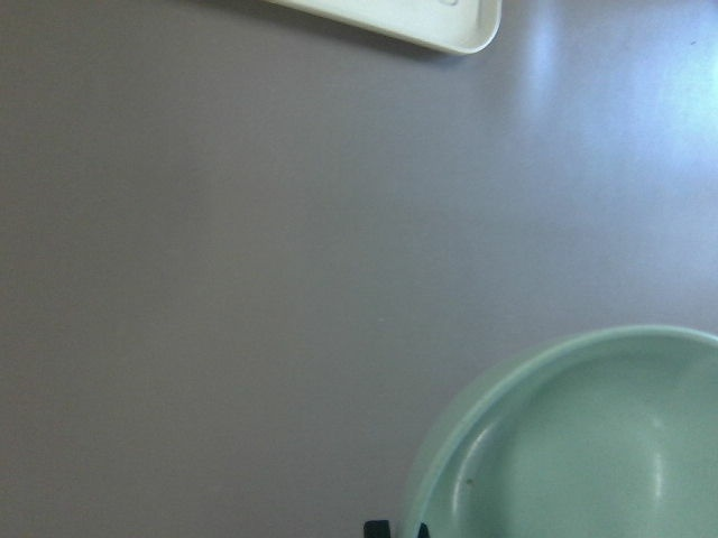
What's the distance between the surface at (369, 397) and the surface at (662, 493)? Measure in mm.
About 172 millimetres, straight-line.

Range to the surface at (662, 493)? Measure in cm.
I'd estimate 19.4 centimetres.

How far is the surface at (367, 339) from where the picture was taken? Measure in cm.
It's 32.6 centimetres away.

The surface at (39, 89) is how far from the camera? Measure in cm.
That's 23.8 centimetres.

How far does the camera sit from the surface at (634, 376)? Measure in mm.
Approximately 195 millimetres.

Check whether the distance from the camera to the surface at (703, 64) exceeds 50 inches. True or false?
false

